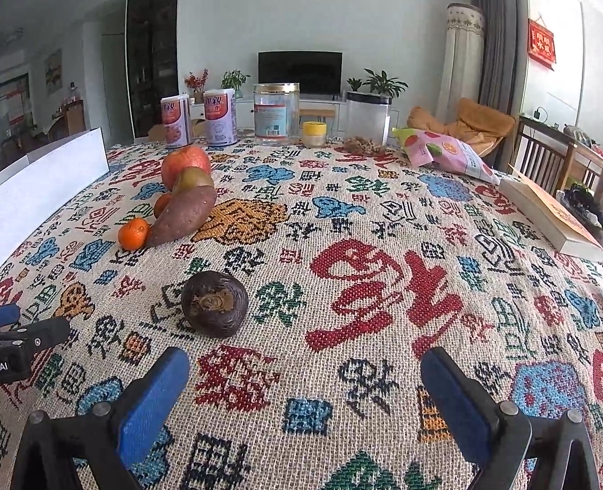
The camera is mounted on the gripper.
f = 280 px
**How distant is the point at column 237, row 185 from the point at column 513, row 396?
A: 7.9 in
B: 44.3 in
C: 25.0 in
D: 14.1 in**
D

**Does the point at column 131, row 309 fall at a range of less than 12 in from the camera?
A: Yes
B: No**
A

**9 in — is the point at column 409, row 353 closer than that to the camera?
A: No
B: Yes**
B

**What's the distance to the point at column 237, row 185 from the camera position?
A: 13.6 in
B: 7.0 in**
A

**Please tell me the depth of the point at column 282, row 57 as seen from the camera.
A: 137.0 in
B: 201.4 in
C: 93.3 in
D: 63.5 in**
C

